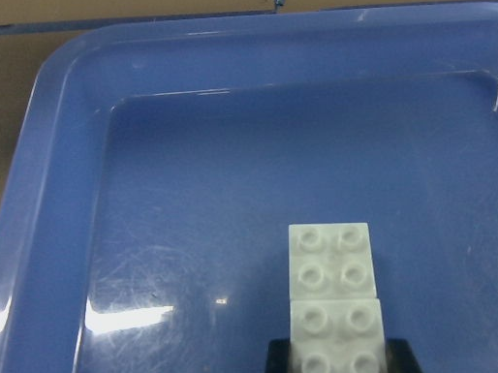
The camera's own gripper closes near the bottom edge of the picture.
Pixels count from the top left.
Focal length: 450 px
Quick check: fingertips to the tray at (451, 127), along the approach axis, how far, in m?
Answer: 0.090 m.
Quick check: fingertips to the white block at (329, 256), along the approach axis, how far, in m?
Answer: 0.017 m.
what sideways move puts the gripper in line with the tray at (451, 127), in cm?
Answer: 6.5 cm to the right.
